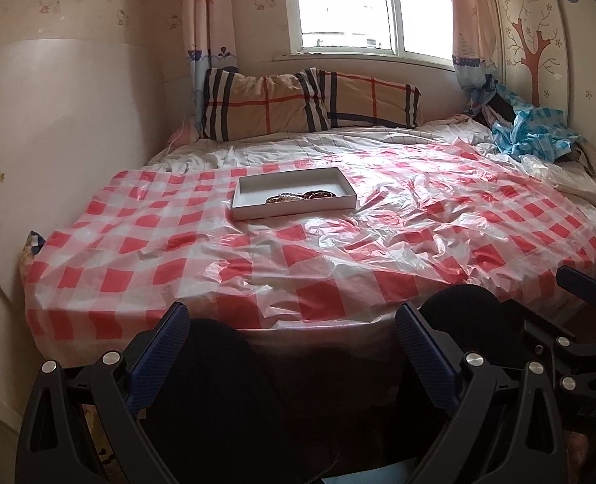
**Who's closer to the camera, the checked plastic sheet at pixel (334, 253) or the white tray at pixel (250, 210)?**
checked plastic sheet

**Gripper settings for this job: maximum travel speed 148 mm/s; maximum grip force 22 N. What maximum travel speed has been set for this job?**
148 mm/s

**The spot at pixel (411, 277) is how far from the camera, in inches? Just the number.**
13.8

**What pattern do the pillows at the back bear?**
The pillows bear a plaid pattern of dark and red stripes on a tan ground.

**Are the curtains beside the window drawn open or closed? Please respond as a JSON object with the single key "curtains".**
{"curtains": "open"}

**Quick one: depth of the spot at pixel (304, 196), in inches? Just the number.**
24.8

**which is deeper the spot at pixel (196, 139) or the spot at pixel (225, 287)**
spot at pixel (196, 139)

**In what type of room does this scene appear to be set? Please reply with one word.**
Bedroom

